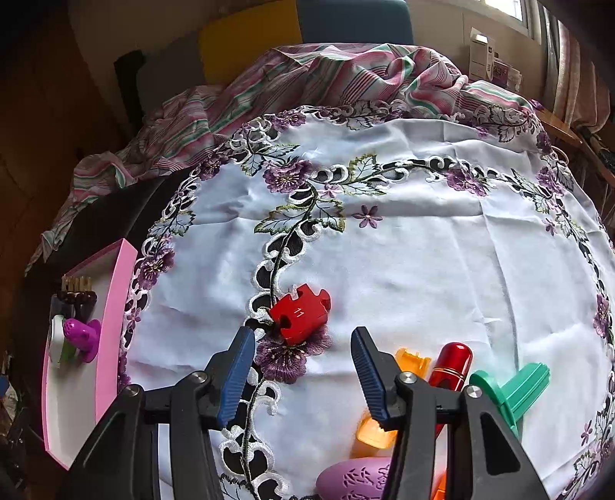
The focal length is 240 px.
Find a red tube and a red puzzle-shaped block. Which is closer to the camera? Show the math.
Red tube: at (452, 364), depth ≈ 12.2 cm
Red puzzle-shaped block: at (302, 317), depth ≈ 16.8 cm
Compare the depths: 12.2 < 16.8
Closer: red tube
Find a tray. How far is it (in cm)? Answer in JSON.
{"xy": [112, 308], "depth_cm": 18.8}
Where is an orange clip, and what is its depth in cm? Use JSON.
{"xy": [413, 360], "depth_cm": 14.0}
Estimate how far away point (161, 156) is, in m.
0.48
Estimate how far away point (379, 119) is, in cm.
32.3
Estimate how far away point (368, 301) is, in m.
0.18
